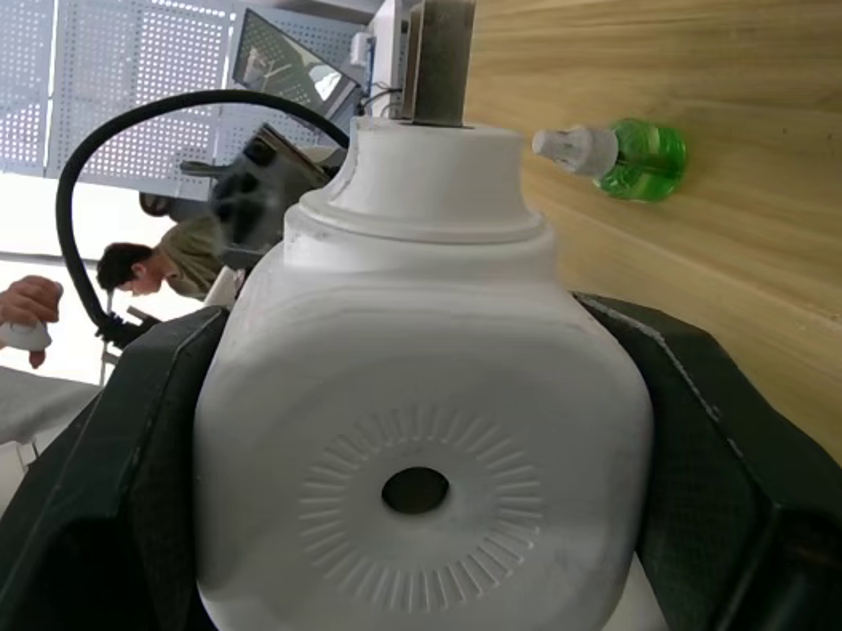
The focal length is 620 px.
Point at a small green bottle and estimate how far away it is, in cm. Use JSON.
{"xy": [633, 158], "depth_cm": 35.6}
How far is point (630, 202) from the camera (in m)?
0.42
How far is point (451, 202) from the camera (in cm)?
7.3
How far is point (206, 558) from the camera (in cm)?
7.5
